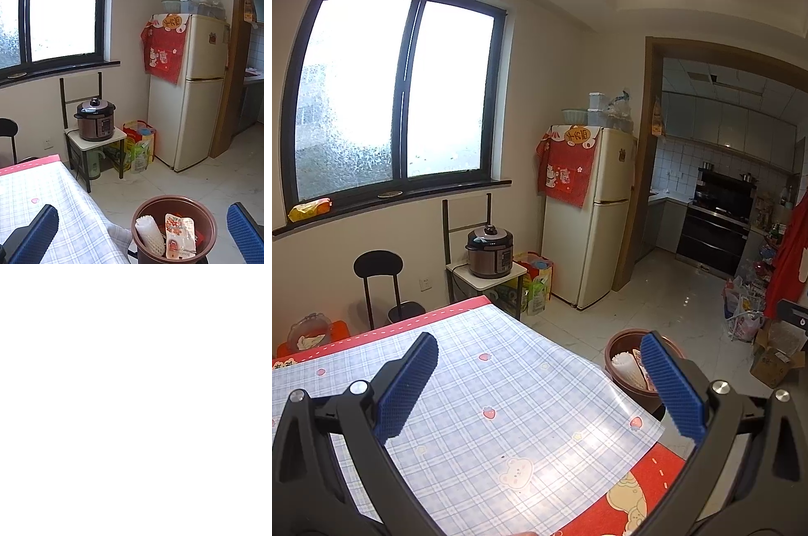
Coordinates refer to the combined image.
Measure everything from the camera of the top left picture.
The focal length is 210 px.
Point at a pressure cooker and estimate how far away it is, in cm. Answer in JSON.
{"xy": [94, 119], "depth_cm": 140.7}
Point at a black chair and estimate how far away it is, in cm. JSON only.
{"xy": [1, 127], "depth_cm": 105.2}
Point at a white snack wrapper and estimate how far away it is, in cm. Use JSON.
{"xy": [180, 235], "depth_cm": 60.4}
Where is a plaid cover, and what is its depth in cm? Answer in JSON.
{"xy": [6, 225], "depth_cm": 49.6}
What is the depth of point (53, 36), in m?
1.418
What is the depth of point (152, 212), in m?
0.675
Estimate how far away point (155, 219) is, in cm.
69.1
